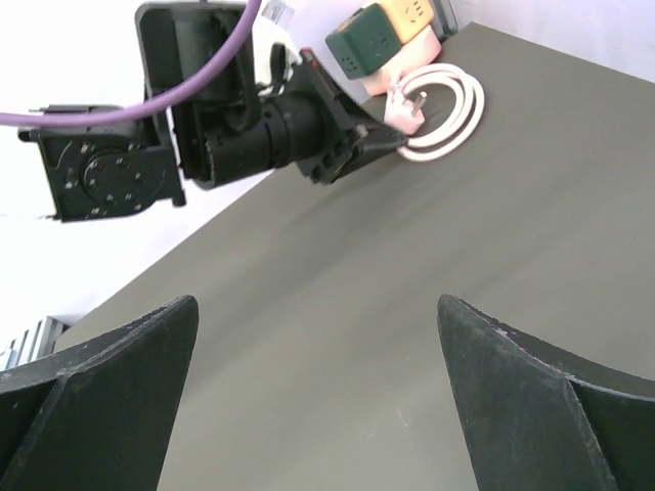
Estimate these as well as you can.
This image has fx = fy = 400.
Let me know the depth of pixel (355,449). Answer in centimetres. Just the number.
26.4
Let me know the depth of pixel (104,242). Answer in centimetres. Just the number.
58.6
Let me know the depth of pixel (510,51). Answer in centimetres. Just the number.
41.1
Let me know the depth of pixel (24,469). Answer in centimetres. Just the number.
6.3
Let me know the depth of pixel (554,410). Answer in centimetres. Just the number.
7.6
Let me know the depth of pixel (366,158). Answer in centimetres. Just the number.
35.4
